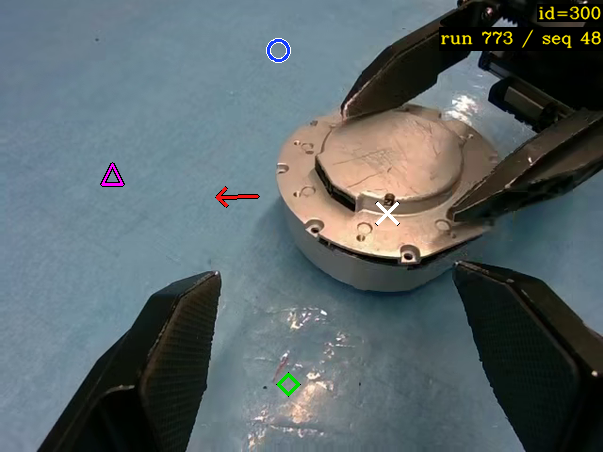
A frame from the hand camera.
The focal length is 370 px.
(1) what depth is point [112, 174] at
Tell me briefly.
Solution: Roughly 7.8 inches.
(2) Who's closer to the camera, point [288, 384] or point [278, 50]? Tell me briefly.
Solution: Should be point [288, 384].
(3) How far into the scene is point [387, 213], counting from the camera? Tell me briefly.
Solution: Close to 5.4 inches.
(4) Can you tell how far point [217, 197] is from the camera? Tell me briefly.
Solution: Around 7.6 inches.
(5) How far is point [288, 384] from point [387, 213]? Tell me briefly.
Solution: Somewhere around 3.1 inches.
